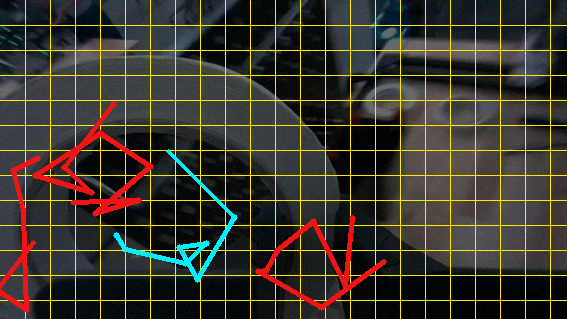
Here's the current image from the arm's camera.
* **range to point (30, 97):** 72 millimeters
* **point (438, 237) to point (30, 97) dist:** 527 millimeters
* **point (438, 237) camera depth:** 468 millimeters
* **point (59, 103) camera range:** 73 millimeters
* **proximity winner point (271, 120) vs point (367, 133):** point (271, 120)
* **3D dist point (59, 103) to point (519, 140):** 674 millimeters
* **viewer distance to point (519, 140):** 530 millimeters
